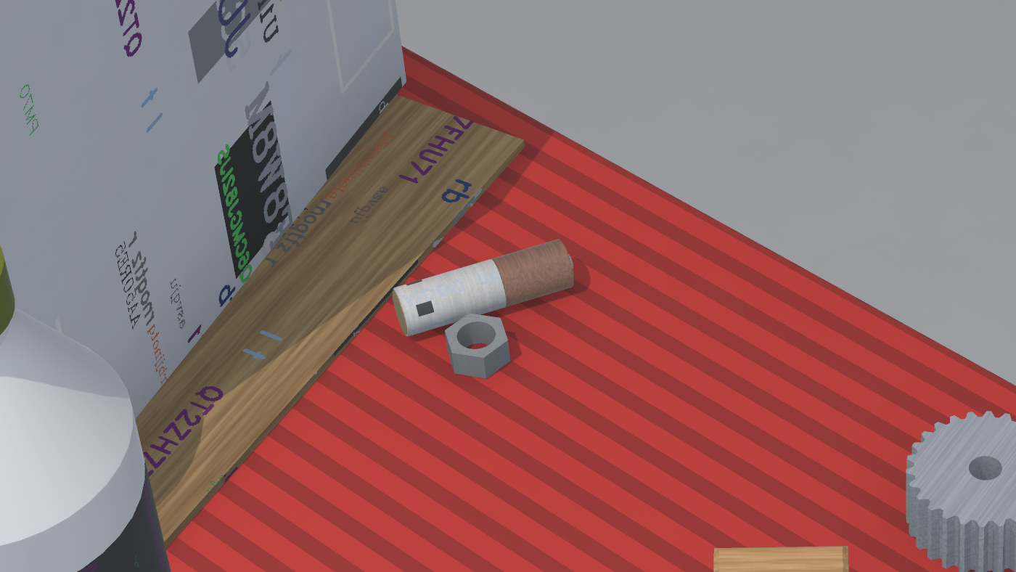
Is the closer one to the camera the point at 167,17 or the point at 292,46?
the point at 167,17

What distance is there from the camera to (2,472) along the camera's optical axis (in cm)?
73.8

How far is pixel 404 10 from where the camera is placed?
7.424ft

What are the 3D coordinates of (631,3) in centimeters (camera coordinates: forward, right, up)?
(224.8, 8.2, 18.8)

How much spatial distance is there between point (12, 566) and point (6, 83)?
13.9cm

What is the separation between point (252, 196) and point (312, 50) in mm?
46

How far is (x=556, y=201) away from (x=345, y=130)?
67mm

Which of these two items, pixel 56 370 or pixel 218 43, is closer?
pixel 56 370

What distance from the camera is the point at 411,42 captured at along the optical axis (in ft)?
7.34

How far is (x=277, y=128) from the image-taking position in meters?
0.96

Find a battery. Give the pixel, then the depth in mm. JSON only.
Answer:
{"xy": [483, 287], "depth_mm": 947}

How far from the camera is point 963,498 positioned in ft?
2.84

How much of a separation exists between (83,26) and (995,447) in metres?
0.26

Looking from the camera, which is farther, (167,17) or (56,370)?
(167,17)

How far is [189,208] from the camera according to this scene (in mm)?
929

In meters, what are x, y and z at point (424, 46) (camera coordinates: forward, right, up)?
(2.234, -0.055, 0.159)

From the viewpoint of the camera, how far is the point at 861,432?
91.2cm

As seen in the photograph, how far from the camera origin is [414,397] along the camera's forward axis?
936mm
